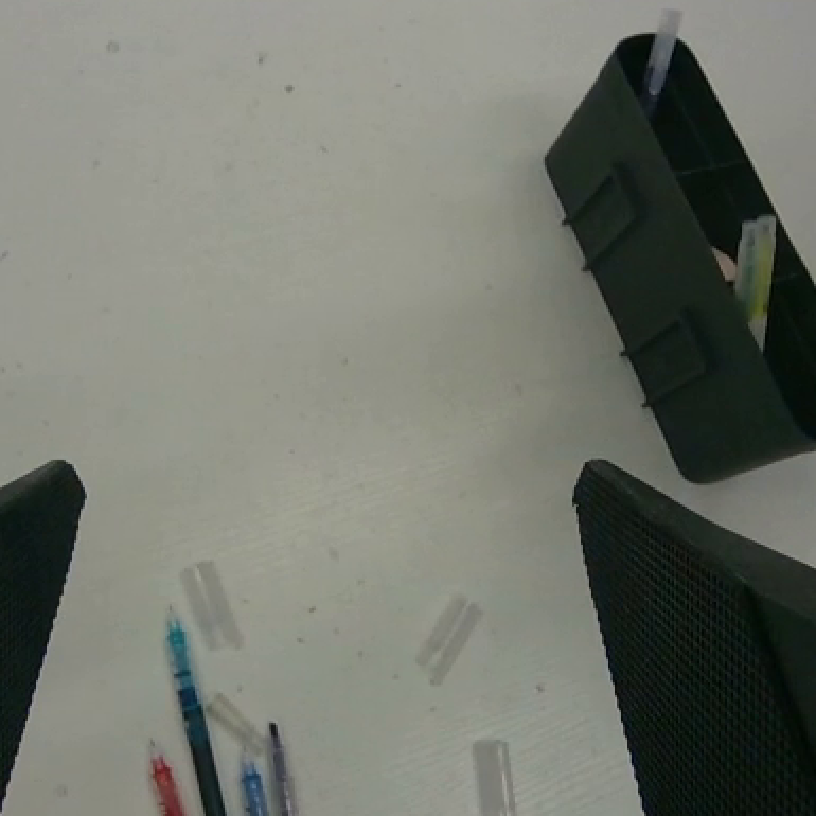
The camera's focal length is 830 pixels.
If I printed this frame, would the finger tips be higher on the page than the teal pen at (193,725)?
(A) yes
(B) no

(A)

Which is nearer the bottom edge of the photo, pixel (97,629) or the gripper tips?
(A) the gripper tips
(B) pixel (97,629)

(B)

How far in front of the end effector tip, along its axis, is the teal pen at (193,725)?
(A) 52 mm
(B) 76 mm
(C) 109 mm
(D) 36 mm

(A)

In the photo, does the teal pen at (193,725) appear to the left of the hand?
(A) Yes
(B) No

(A)

